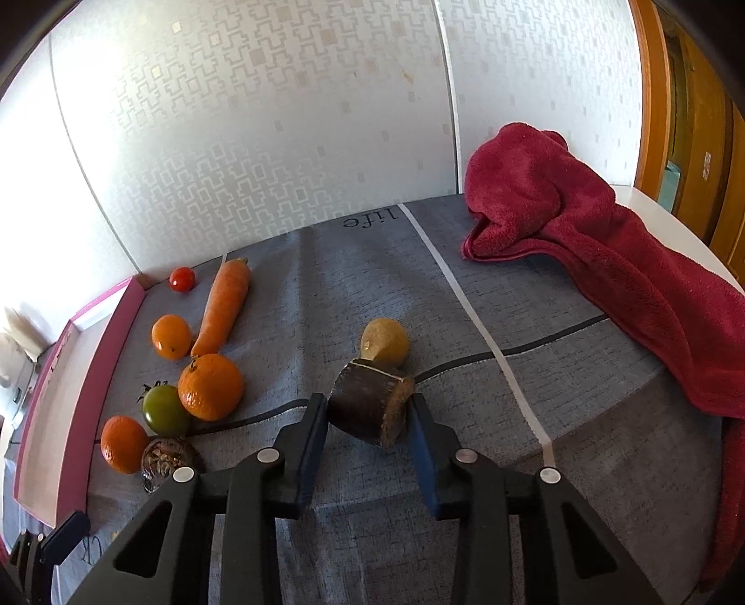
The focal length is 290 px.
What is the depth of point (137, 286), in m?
0.263
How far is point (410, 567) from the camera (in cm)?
8.4
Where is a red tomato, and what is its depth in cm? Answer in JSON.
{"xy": [182, 280], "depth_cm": 24.2}
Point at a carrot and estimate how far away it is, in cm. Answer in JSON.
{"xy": [231, 282], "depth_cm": 20.1}
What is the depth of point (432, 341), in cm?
15.6
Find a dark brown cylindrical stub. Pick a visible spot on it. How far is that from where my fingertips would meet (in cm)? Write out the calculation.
Where the fingertips would meet: pixel (368, 404), depth ≈ 12.9 cm
Dark brown cylindrical stub: pixel (368, 398), depth ≈ 10.8 cm
Ahead = object depth - fingertip depth = 10.8 - 12.9 = -2.1 cm
Right of the fingertips ≈ 0.0 cm
Down from the fingertips ≈ -0.8 cm
Distance = sqrt(ahead^2 + right^2 + down^2) = sqrt((-2.1)^2 + 0.0^2 + (-0.8)^2) = 2.2 cm
